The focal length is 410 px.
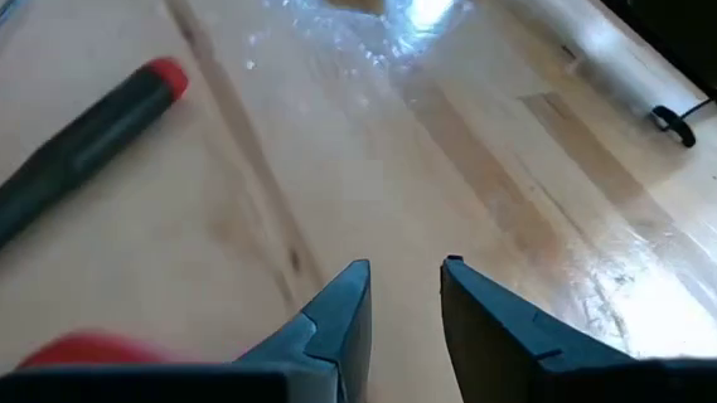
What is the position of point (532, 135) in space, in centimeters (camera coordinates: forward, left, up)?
(22.4, -9.7, 3.7)

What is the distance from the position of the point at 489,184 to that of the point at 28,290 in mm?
166

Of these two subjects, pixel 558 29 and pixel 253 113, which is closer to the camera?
pixel 253 113

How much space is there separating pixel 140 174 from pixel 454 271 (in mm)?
97

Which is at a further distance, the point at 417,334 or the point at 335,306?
the point at 417,334

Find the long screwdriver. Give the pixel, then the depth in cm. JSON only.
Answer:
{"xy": [67, 156], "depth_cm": 10.9}

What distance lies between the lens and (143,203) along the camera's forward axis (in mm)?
120

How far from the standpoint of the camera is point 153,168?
0.420ft

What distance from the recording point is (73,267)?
0.341 feet

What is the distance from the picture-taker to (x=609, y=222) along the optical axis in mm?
204

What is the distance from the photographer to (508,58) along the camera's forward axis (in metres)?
0.27

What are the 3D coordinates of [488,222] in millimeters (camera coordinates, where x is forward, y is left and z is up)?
(170, -55, -9)

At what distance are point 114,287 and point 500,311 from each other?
3.68 inches

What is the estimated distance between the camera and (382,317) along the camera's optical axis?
127 millimetres

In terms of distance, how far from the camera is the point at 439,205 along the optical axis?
16.5 cm

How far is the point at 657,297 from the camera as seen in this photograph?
0.602 feet

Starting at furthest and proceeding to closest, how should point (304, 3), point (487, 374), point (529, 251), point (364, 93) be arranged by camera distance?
point (304, 3)
point (364, 93)
point (529, 251)
point (487, 374)

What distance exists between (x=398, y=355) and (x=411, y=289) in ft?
0.08
